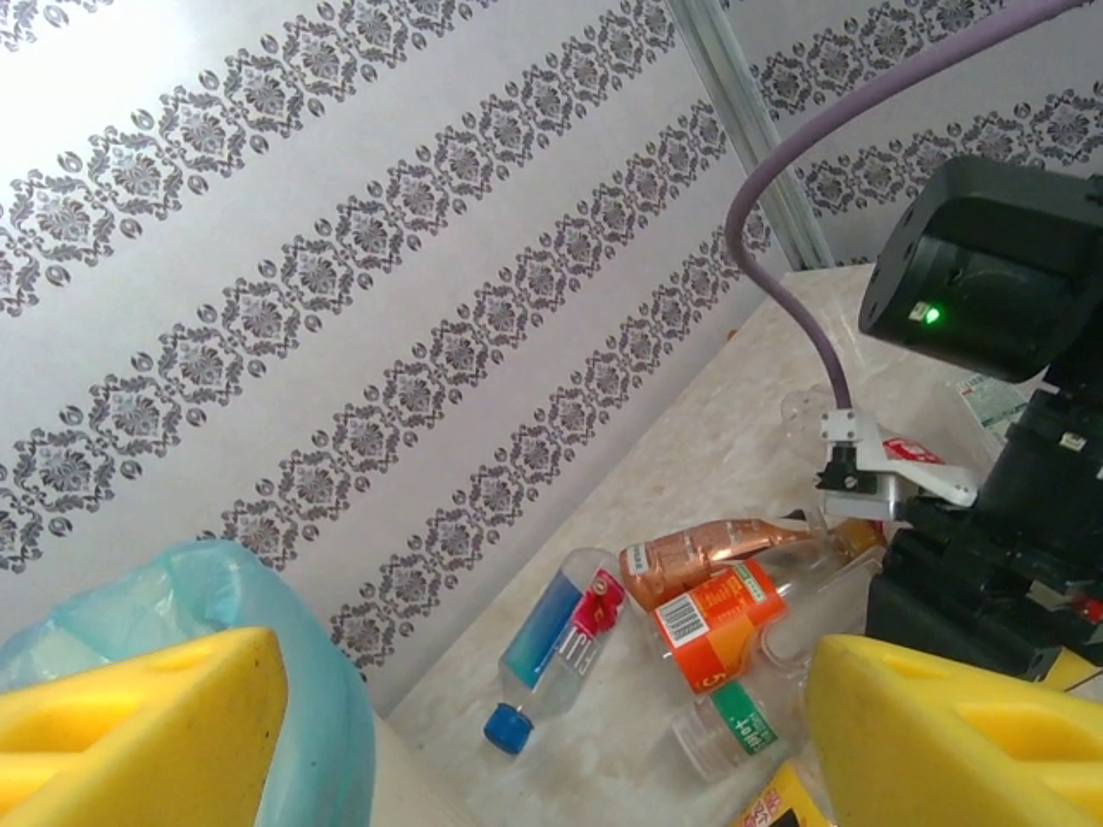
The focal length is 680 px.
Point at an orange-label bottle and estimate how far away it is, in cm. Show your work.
Position in the image: (707, 628)
Edges: (673, 655), (778, 595)
Apparent size = sqrt((778 - 673)^2 + (655 - 595)^2) = 121 px
Physical size: about 7.4 cm
Depth = focal length * physical size / apparent size = 680 * 7.4 / 121 = 41.6 cm
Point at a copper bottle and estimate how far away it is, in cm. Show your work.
Position in the image: (660, 569)
Edges: (625, 585), (763, 521)
Apparent size = sqrt((763 - 625)^2 + (585 - 521)^2) = 152 px
Physical size: about 10.8 cm
Depth = focal length * physical size / apparent size = 680 * 10.8 / 152 = 48.3 cm
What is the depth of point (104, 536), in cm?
50.2
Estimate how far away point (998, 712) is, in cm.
7.1
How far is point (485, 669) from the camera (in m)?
0.59
